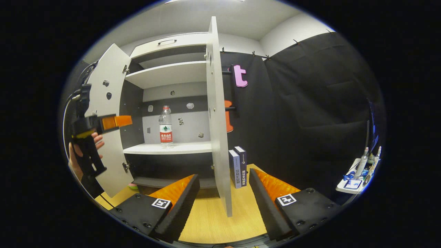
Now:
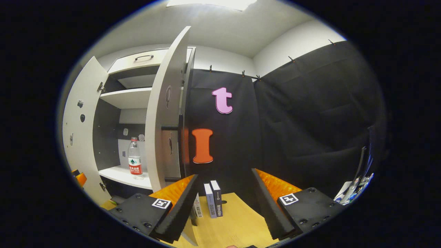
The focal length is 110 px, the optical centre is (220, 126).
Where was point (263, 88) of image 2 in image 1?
[273, 65]
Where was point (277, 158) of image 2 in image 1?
[291, 128]
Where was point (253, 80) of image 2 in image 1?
[263, 59]
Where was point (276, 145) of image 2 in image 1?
[289, 116]
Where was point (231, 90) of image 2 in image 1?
[244, 67]
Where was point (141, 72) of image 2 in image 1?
[164, 53]
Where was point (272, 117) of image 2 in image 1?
[284, 91]
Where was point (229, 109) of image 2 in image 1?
[244, 83]
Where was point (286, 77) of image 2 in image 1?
[294, 56]
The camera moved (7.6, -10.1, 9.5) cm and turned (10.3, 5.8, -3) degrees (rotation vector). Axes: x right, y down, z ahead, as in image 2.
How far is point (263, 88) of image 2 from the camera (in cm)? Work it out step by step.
Same point in image 1: (273, 65)
Lens distortion: too large to triangulate
Depth ≈ 104.3 cm
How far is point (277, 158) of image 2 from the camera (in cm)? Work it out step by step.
Same point in image 1: (291, 128)
Lens distortion: too large to triangulate
Depth ≈ 82.8 cm
